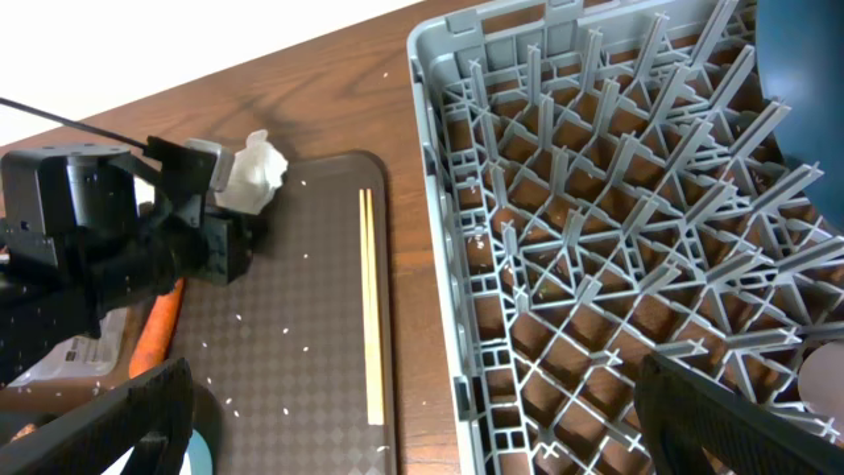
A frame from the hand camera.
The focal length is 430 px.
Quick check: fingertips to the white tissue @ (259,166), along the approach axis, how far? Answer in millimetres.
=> It's 405 millimetres.
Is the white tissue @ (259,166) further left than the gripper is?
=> Yep.
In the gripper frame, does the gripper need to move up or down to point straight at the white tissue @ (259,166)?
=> Move down.
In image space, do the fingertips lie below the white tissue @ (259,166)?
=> Yep.
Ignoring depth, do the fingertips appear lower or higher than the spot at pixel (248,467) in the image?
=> In the image, the fingertips appear higher than the spot at pixel (248,467).
